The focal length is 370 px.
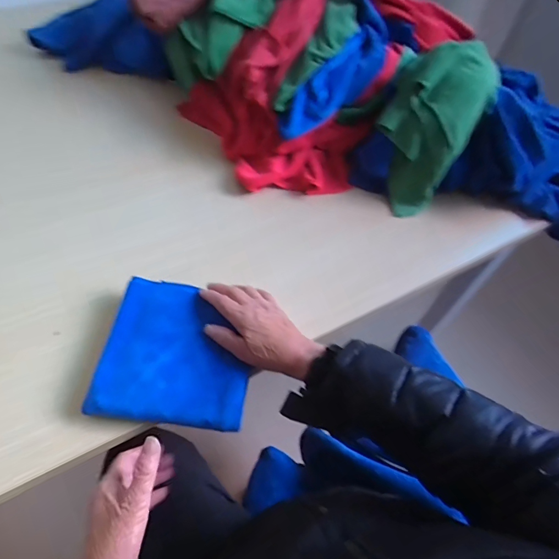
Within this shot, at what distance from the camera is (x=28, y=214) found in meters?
0.65

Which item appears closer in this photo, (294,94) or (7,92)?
(294,94)

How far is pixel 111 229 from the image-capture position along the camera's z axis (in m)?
0.69

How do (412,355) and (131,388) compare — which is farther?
(412,355)

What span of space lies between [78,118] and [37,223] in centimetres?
24.3

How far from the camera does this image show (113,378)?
39.7 centimetres

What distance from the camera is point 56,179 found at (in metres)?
0.68

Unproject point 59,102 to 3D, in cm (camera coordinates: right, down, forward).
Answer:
(-46.5, -37.6, 77.4)

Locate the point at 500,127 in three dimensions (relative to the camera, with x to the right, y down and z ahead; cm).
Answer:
(35.8, -24.7, 59.4)

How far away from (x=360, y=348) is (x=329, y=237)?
648 millimetres

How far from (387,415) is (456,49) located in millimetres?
566

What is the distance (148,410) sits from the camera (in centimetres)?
38.2

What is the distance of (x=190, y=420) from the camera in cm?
38.2

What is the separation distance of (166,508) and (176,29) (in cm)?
78.8

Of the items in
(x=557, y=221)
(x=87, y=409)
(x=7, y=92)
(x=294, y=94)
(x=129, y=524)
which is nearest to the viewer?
(x=129, y=524)

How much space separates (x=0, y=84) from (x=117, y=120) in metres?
0.32

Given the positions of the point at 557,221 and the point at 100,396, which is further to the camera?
the point at 557,221

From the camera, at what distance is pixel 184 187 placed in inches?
26.93

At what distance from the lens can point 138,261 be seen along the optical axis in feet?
2.33

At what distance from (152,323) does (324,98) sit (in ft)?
1.51

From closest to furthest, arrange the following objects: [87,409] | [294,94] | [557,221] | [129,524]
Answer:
1. [129,524]
2. [87,409]
3. [294,94]
4. [557,221]

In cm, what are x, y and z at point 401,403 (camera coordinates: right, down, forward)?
(11.0, 11.2, 33.2)

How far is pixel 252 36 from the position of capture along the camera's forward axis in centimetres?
64.0
